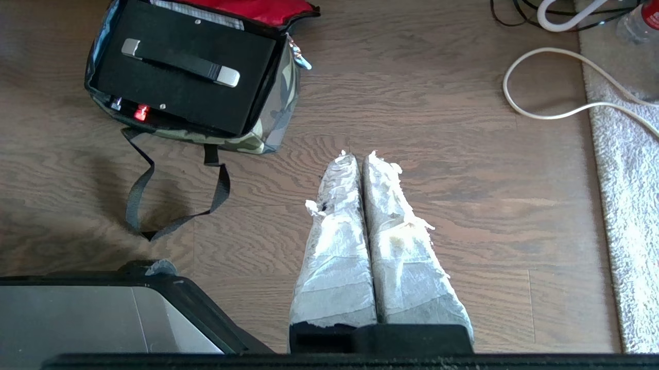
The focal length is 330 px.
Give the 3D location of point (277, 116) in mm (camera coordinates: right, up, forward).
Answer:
(-90, 121, 575)

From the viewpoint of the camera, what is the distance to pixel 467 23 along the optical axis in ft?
2.168

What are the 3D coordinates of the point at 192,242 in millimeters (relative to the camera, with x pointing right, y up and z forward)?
(-260, -106, 634)

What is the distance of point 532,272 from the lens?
59.9 cm

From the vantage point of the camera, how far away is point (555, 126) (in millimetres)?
625

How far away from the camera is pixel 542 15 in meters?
0.626

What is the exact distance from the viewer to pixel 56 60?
2.292ft

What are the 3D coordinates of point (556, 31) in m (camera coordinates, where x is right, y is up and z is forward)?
(0.438, 0.301, 0.636)

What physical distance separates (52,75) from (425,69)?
767mm

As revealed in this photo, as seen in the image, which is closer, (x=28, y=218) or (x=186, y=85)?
(x=186, y=85)

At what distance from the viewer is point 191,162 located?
25.75 inches

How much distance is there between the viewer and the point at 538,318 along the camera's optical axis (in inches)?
23.42

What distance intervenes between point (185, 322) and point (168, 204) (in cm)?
33.5

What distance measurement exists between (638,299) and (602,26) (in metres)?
0.515

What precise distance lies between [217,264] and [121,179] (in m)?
0.259

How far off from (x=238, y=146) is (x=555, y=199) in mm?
578

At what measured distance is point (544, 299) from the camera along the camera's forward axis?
596mm

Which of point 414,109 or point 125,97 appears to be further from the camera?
point 414,109

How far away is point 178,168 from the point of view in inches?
25.74

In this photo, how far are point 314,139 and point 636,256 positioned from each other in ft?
2.074

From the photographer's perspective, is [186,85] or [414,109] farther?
[414,109]
